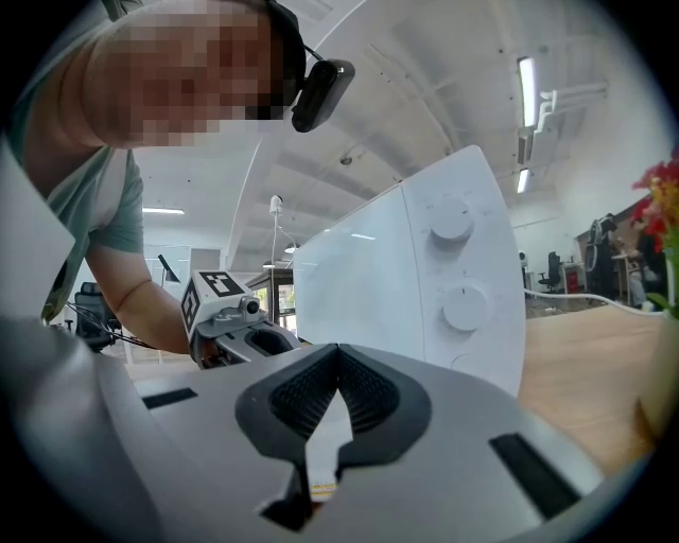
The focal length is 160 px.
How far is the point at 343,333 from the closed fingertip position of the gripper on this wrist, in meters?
0.181

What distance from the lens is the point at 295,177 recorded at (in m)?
3.470

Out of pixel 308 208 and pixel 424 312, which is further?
pixel 308 208

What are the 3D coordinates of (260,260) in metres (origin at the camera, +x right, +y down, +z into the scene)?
(-3.639, -0.362, 6.826)

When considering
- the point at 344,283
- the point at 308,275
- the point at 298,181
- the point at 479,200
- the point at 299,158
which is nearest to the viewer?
the point at 479,200

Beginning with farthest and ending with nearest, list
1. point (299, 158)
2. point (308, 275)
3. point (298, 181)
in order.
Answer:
point (298, 181) → point (299, 158) → point (308, 275)

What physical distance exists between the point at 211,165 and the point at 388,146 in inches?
143.71

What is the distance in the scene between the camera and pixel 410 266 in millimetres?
178

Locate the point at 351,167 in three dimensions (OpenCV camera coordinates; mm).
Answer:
(258, -2352, 3349)

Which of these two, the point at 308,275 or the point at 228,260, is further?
the point at 228,260

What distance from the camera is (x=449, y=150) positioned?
98.05 inches

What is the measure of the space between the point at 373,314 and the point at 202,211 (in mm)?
5787

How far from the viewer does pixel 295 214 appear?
527.5cm

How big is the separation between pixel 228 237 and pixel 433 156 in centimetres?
602.4

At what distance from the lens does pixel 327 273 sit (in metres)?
0.317

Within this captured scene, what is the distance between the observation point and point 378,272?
0.217m

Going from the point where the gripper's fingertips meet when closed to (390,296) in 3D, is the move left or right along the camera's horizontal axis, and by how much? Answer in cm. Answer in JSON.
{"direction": "right", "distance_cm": 7.2}

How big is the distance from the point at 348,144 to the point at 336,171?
82.6 cm

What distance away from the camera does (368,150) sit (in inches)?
110.64

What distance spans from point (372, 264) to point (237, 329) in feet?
0.647

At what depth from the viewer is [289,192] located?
3.976m

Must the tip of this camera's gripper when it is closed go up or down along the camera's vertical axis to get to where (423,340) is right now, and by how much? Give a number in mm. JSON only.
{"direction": "down", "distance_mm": 29}

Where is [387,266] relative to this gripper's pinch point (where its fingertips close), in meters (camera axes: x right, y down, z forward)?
(0.069, -0.055, 0.098)

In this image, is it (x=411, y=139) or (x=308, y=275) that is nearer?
(x=308, y=275)

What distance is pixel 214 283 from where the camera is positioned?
18.0 centimetres

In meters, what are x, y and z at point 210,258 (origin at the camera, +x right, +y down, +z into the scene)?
(-4.030, -0.313, 4.167)

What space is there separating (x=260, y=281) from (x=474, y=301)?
0.871m
